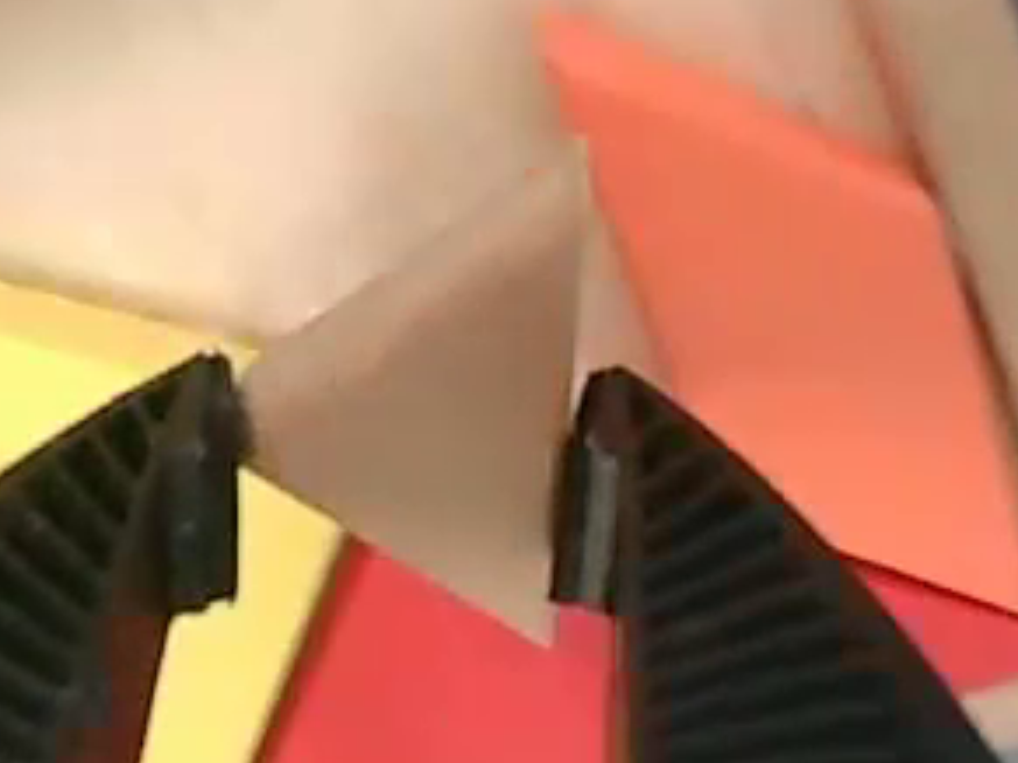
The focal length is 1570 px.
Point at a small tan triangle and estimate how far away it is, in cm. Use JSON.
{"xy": [411, 411], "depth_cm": 11.9}
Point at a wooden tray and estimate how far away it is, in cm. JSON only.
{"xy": [176, 47], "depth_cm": 13.0}
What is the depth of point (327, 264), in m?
0.139
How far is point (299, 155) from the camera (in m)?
0.134
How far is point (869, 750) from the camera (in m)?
0.085
